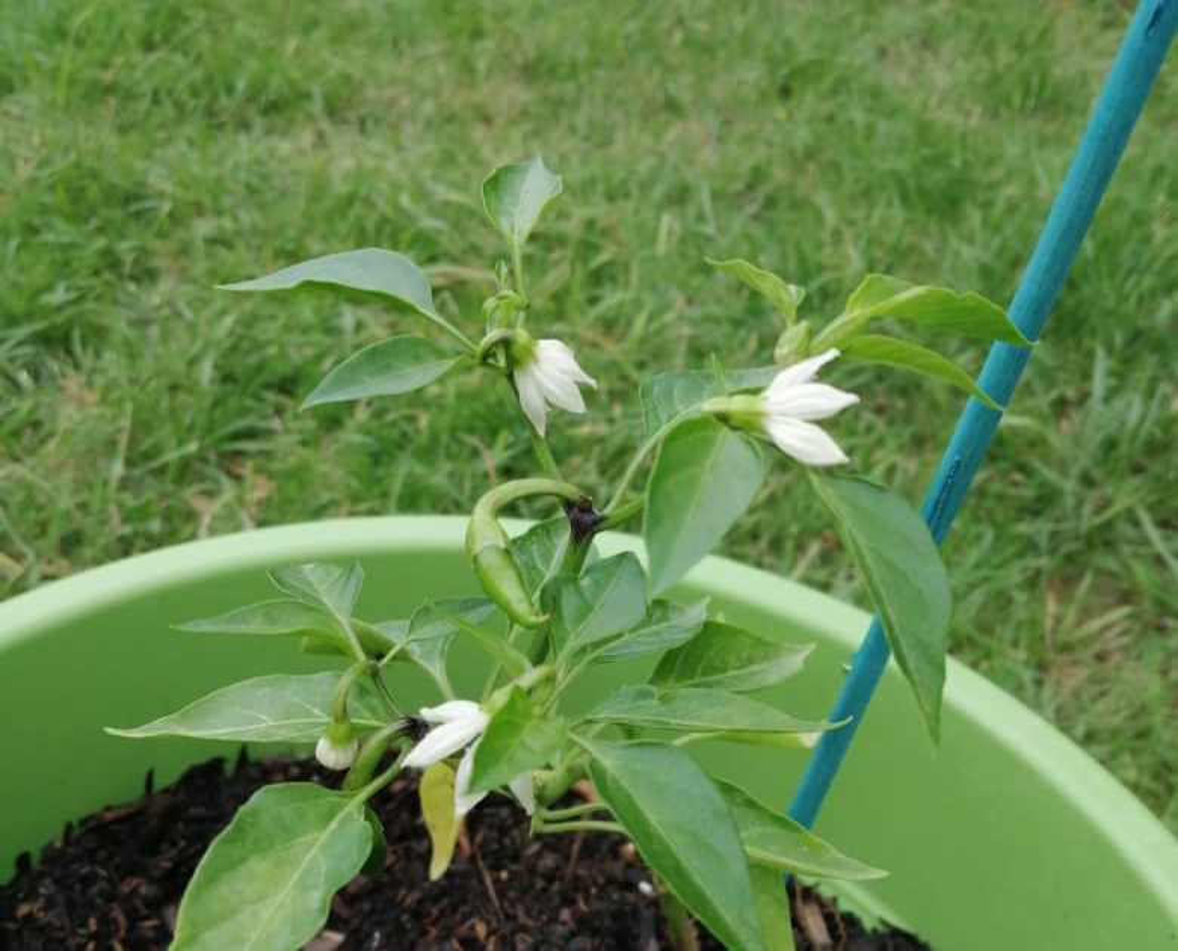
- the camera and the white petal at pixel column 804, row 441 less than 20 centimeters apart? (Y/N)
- N
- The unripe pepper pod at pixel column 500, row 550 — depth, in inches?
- 13.0 inches
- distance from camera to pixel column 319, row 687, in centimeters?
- 38.5 centimeters
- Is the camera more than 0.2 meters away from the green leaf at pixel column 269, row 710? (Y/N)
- Y
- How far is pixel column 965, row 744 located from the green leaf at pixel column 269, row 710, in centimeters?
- 17.3 centimeters
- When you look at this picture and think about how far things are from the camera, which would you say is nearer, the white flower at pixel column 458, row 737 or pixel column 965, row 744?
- the white flower at pixel column 458, row 737
